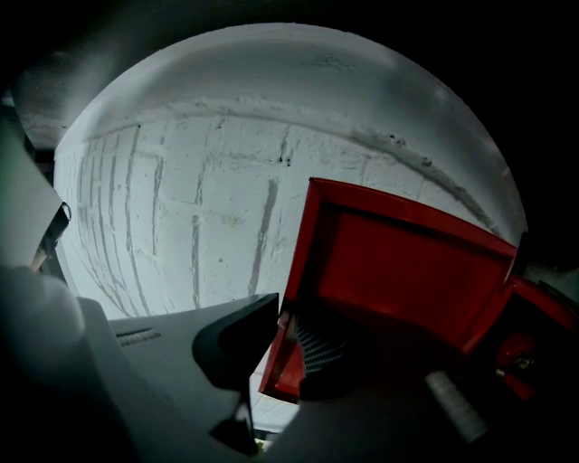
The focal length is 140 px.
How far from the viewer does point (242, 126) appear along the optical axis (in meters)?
0.087

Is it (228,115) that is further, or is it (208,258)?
(208,258)

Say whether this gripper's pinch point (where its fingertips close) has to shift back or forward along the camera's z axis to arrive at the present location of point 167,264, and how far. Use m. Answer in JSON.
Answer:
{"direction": "forward", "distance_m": 0.021}

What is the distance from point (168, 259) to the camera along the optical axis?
12.6cm

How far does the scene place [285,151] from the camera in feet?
0.303

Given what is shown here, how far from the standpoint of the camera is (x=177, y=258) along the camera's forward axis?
0.406 ft

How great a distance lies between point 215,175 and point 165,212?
2.90 inches

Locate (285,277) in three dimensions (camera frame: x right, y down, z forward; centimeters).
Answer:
(-0.5, 4.2, 12.1)

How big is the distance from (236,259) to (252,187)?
0.065 metres

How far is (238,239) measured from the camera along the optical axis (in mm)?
114

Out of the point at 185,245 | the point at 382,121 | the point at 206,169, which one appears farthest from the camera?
the point at 185,245

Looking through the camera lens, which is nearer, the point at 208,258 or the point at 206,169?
the point at 206,169

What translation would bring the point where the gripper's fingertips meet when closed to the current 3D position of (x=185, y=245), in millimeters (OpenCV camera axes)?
(-99, -38, 12)

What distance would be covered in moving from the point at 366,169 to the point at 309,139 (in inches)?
1.92

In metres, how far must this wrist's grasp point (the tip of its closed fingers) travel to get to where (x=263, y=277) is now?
0.026

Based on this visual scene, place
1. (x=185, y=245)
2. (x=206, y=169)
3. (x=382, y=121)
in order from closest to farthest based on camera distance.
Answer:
(x=382, y=121), (x=206, y=169), (x=185, y=245)

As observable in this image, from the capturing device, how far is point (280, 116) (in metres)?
0.082

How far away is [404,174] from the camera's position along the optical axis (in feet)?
0.290

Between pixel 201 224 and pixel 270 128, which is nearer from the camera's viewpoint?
pixel 270 128

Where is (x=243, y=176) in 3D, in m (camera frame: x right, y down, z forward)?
(-0.036, -0.042, 0.099)

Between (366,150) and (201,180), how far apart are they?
0.135 m

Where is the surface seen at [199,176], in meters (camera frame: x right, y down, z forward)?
(-0.078, -0.047, 0.100)

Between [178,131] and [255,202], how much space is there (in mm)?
103

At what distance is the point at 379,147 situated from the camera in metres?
0.082

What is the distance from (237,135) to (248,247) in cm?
9.2

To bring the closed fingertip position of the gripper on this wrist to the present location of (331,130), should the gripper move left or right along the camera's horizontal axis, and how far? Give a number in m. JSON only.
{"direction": "right", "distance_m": 0.036}

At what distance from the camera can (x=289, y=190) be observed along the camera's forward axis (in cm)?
10.1
